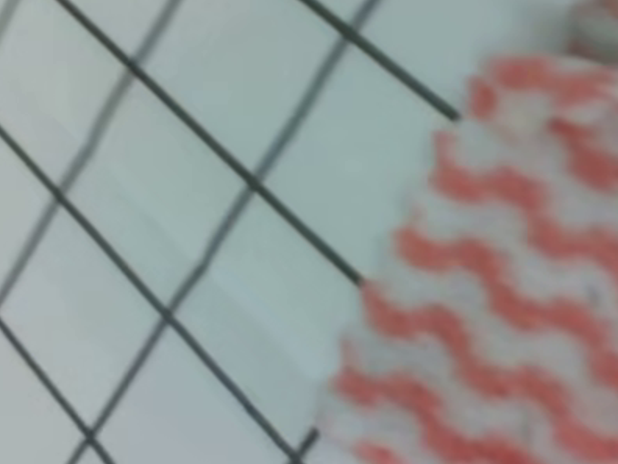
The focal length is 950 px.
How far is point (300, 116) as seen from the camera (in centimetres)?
20.9

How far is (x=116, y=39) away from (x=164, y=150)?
0.03 meters

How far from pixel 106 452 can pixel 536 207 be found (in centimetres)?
12.3

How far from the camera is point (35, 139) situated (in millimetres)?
247

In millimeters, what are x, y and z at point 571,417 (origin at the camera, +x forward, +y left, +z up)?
(180, -50, -35)

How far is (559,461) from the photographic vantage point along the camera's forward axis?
0.592 feet

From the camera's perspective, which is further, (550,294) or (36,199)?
(36,199)

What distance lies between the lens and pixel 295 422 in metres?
0.21

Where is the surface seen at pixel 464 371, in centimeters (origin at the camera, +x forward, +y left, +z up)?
(19.0, -3.1, -2.8)

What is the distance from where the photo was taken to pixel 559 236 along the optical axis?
18.2cm

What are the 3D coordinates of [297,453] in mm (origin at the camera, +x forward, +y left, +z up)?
(213, 3, -50)

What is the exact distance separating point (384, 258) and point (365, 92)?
0.115 ft

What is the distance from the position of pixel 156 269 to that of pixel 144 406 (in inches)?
1.35

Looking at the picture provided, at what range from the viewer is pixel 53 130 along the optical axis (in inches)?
9.58

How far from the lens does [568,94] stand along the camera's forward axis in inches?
7.15

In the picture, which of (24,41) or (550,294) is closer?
(550,294)

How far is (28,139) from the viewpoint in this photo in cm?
24.8

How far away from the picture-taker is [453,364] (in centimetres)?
19.1

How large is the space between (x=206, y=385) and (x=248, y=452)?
0.062 ft
